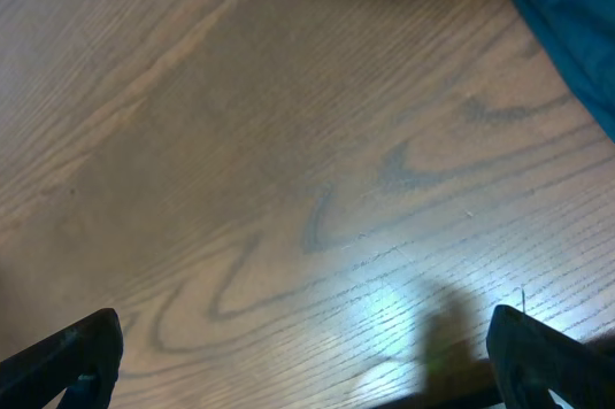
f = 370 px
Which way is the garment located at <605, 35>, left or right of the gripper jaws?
Measured against the claw, the garment located at <605, 35> lies right.
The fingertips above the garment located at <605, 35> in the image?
No.
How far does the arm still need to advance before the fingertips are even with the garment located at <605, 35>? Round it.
The along-axis distance from the fingertips to the garment located at <605, 35> works out to 0.19 metres.
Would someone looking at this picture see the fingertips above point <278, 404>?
Yes.
